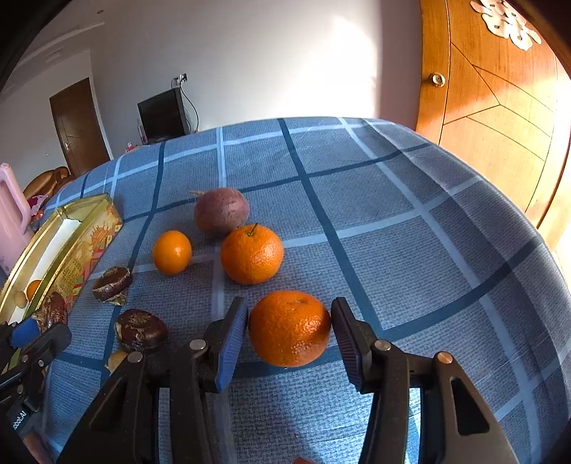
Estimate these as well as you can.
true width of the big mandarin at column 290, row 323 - 43 millimeters
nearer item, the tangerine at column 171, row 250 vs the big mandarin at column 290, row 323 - the big mandarin
